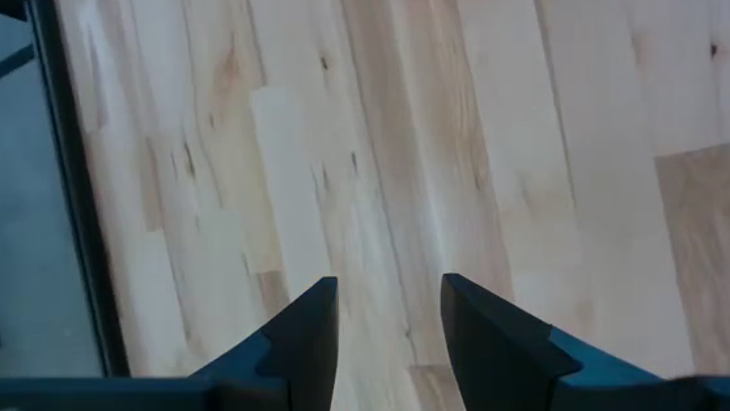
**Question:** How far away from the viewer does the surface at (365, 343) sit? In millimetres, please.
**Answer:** 323mm

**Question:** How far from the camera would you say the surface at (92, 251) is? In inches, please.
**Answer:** 17.0in

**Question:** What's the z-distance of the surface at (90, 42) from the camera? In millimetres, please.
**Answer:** 427mm

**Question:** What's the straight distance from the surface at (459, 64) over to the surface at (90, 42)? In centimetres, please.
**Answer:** 38.0cm

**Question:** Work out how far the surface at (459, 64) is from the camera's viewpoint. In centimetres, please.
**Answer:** 28.3cm

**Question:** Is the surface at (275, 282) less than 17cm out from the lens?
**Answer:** No

